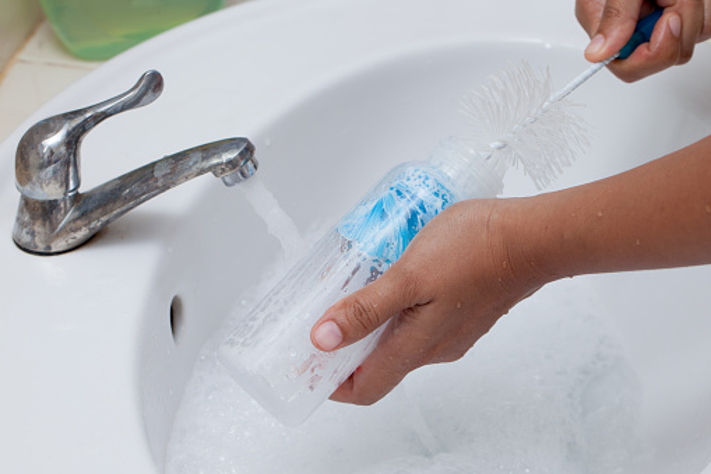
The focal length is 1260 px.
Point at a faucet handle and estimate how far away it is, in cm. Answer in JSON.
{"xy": [64, 141], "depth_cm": 65.3}
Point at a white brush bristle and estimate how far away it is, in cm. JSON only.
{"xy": [525, 123], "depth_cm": 68.1}
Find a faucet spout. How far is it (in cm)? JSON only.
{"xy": [111, 197], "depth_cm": 67.9}
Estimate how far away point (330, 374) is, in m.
0.651
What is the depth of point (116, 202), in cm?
67.9
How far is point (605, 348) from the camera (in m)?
0.826
